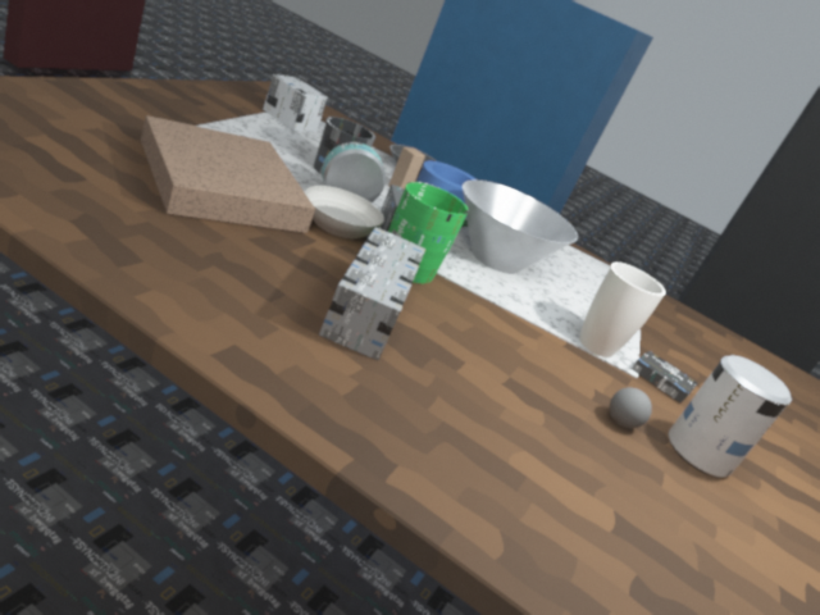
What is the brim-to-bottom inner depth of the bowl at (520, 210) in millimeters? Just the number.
75
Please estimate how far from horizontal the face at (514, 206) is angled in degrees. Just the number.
58
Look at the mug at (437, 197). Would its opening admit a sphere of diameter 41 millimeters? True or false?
True
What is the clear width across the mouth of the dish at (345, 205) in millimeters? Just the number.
102
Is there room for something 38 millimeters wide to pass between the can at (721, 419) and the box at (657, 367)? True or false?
True
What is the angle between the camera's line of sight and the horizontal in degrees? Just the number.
27
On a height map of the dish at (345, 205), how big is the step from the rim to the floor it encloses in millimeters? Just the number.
22
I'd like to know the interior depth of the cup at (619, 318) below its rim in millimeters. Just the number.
101
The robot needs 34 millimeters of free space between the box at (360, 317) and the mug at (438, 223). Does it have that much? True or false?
False
